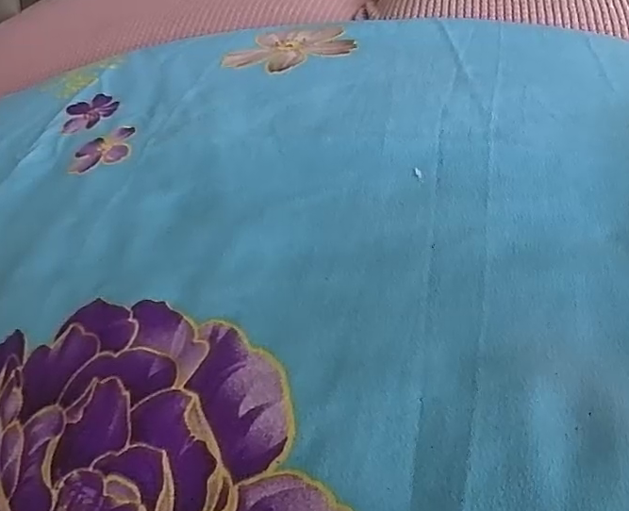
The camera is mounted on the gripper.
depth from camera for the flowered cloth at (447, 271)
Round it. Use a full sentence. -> The estimated depth of the flowered cloth at (447, 271) from the camera is 0.20 m.
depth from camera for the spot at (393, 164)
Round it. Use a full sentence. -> The estimated depth of the spot at (393, 164) from the camera is 0.26 m.
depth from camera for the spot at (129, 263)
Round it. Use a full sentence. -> The estimated depth of the spot at (129, 263) from the camera is 0.23 m.
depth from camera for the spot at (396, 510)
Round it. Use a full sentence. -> The estimated depth of the spot at (396, 510) from the camera is 0.14 m.
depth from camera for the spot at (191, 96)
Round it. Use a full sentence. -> The estimated depth of the spot at (191, 96) from the camera is 0.35 m.
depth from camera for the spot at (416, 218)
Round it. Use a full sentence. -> The estimated depth of the spot at (416, 218) from the camera is 0.22 m.
